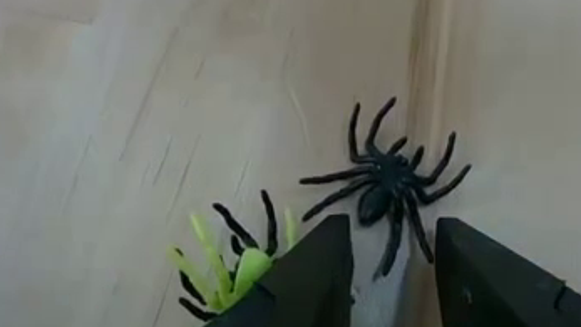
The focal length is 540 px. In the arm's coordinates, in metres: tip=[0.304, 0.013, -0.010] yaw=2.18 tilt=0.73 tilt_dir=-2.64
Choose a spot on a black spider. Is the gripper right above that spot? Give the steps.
Black spider: at (385, 181)
Spot straight below the gripper: (394, 241)
Gap right in the image ≈ -0.001 m
Gap up in the image ≈ 0.012 m
Image right, in the arm's axes = (cos(yaw), sin(yaw)) = (cos(2.18), sin(2.18)) = (-0.572, 0.820)
Image up, in the arm's axes = (-sin(yaw), cos(yaw)) = (-0.820, -0.572)
Move = gap right × image right + gap up × image up = -0.001 × (-0.572, 0.820) + 0.012 × (-0.820, -0.572) = (-0.009, -0.008) m
Goal = tip + move = (0.304, 0.013) + (-0.009, -0.008) = (0.295, 0.005) m
Length of the move = √((-0.009)² + (-0.008)²) = 0.012 m
Lined up (within 0.02 m)? 0.012 < 0.02, so yes
